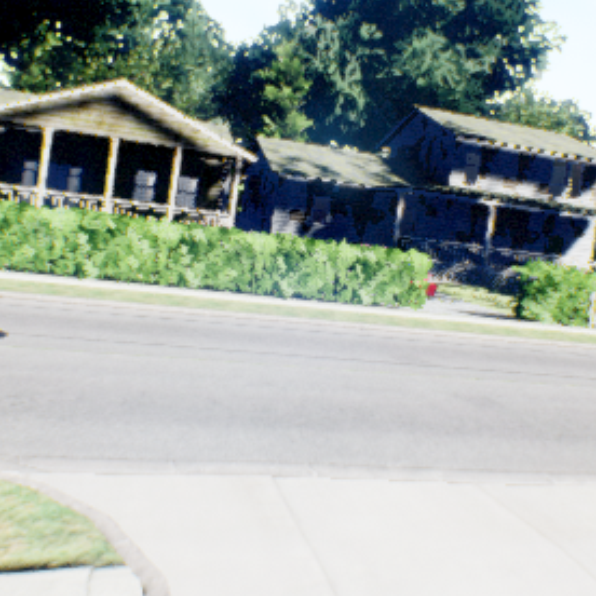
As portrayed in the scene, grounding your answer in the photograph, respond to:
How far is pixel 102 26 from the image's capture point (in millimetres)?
61171

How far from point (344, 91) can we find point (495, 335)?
138ft

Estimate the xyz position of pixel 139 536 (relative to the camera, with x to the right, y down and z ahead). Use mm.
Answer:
(-1131, 1679, 5222)

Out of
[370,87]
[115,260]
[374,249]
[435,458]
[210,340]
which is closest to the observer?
[435,458]

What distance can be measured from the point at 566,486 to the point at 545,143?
123 feet

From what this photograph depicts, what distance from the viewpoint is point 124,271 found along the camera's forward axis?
18.1 meters

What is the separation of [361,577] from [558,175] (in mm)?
45087

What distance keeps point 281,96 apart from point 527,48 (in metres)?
21.0

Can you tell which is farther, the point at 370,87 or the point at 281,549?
the point at 370,87

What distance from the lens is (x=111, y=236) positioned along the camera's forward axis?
1811cm

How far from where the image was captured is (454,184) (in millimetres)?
39188

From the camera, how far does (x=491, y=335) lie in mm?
17395

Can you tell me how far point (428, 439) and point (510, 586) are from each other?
3333 millimetres

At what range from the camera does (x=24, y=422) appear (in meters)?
7.34

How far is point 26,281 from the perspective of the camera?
1621cm

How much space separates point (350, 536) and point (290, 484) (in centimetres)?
103

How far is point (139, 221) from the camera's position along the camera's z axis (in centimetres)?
1826

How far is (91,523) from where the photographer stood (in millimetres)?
5226

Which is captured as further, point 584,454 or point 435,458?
point 584,454

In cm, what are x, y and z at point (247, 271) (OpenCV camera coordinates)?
(-137, -83, 1907)

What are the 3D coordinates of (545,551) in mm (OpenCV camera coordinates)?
(2002, 2007, 5767)

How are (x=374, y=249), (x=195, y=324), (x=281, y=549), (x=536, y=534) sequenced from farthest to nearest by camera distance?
(x=374, y=249) → (x=195, y=324) → (x=536, y=534) → (x=281, y=549)

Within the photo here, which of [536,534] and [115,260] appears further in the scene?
[115,260]
